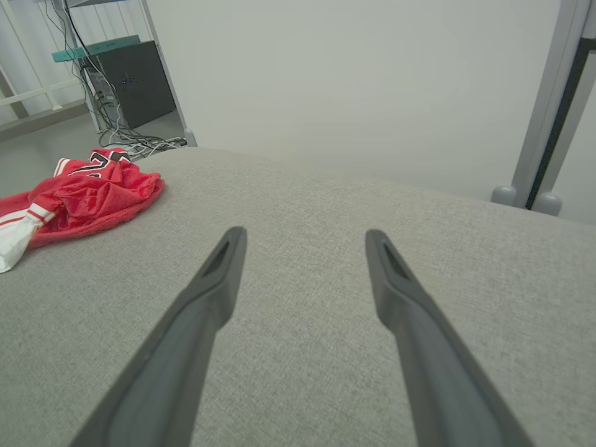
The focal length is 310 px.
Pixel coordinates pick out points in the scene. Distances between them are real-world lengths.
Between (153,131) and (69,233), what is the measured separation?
1.970m

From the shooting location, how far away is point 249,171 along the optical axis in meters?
0.447

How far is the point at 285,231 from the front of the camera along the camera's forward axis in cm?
29.8

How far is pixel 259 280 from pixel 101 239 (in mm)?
202

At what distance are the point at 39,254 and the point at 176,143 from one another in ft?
4.781

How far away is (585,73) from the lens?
1.290 ft

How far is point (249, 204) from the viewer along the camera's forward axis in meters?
0.352

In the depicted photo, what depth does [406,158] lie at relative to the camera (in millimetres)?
623

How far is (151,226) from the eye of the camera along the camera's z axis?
0.340 m

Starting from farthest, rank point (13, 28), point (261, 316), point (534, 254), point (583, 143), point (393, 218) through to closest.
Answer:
1. point (13, 28)
2. point (583, 143)
3. point (393, 218)
4. point (534, 254)
5. point (261, 316)

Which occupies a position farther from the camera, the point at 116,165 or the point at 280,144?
the point at 280,144

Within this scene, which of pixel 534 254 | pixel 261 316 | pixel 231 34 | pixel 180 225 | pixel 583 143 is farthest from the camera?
pixel 231 34

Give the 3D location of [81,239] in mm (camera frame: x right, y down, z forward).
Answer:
(-240, 17, 341)

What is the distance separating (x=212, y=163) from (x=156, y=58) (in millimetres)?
1929

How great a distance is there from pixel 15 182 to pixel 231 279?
84.59 inches

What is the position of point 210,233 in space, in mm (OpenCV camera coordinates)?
(-88, 10, 310)

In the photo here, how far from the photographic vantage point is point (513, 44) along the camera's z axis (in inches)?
16.65

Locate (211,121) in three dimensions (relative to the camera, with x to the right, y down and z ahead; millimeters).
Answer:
(-274, -323, 963)

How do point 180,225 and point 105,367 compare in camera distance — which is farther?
point 180,225

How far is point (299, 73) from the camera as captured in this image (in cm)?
67.4

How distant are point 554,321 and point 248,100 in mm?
802

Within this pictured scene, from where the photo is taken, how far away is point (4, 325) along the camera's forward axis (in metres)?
0.254

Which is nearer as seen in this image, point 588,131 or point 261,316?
point 261,316
